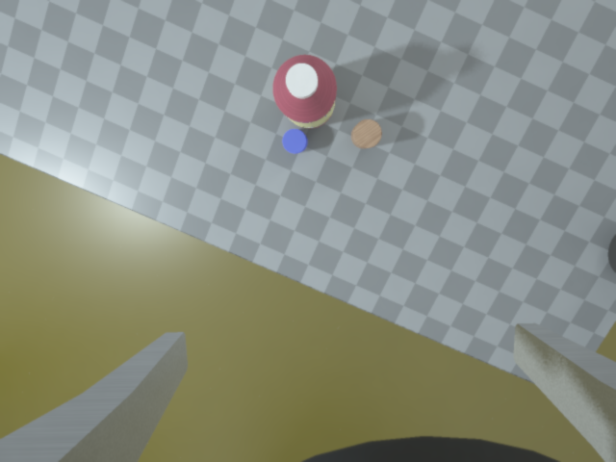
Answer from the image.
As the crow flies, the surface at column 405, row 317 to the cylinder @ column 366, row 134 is 276 millimetres.
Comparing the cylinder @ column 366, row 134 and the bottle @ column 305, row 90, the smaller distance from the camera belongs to the bottle.
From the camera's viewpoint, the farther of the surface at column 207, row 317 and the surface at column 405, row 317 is the surface at column 207, row 317.
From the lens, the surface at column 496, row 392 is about 1258 millimetres away.
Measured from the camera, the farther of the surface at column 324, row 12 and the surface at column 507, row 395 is the surface at column 507, row 395.
